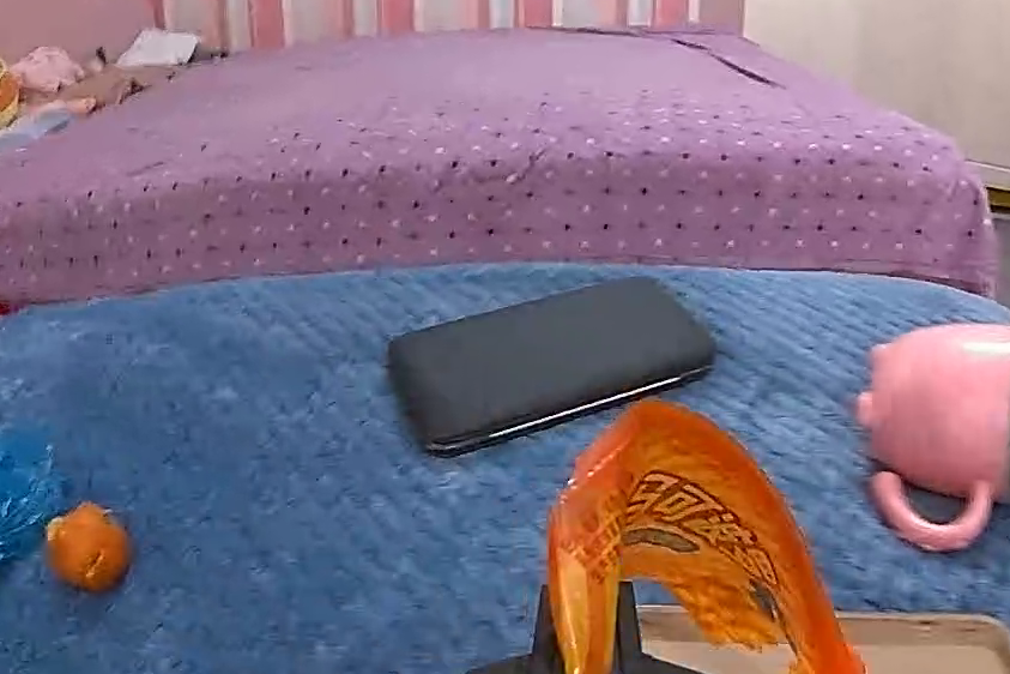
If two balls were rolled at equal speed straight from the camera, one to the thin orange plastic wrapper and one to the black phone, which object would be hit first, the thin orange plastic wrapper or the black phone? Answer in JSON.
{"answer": "the thin orange plastic wrapper"}
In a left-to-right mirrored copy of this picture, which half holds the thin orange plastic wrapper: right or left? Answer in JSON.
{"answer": "left"}
